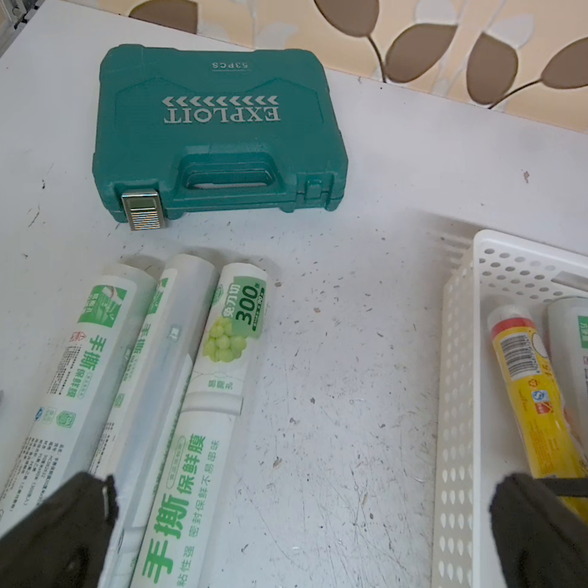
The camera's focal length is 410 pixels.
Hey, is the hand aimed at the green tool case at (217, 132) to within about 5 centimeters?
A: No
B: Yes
A: No
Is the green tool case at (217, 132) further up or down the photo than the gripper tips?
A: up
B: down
A: up
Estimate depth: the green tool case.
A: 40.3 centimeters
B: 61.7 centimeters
A: 40.3 centimeters
